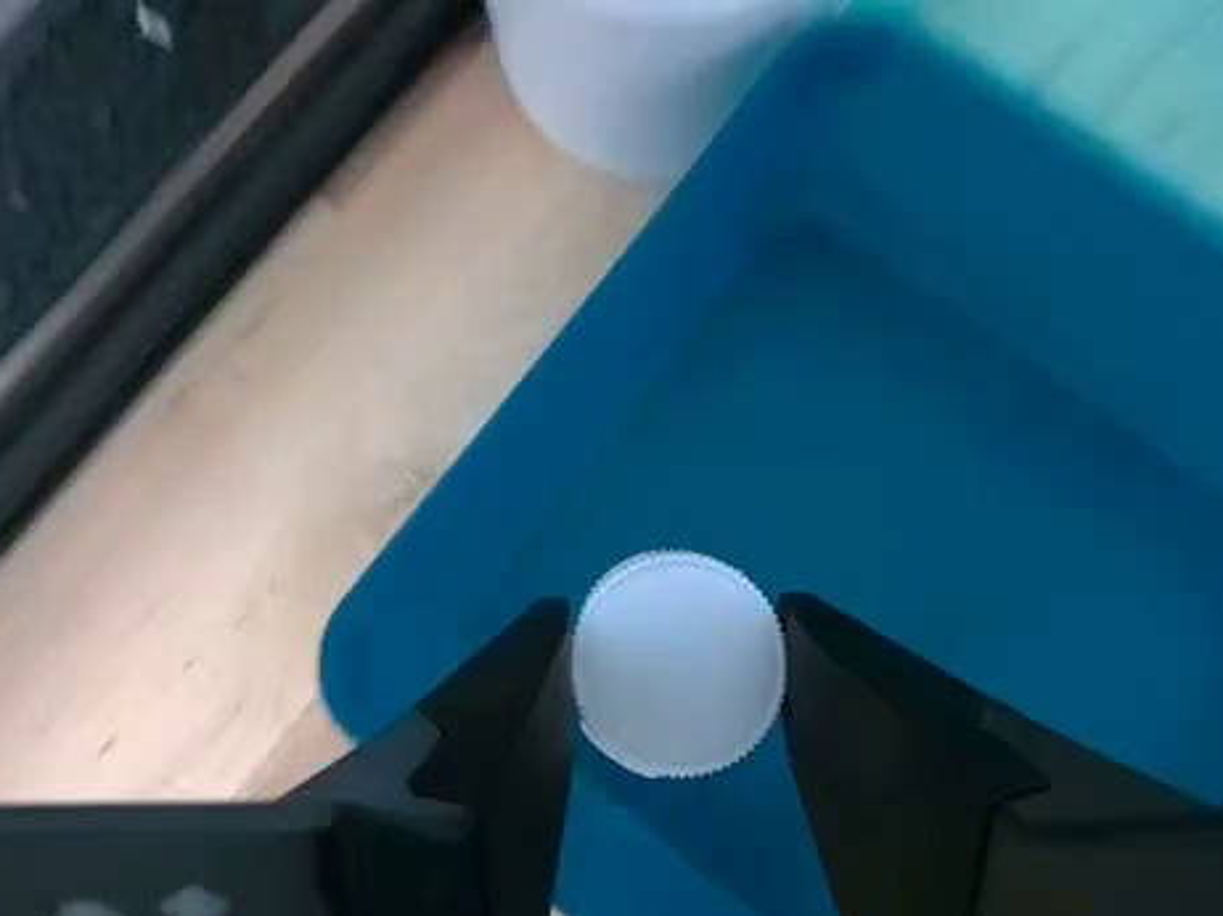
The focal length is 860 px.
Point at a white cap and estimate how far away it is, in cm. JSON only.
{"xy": [676, 634], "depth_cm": 10.9}
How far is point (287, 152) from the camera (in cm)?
24.3
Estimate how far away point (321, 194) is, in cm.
25.9
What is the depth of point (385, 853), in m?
0.043
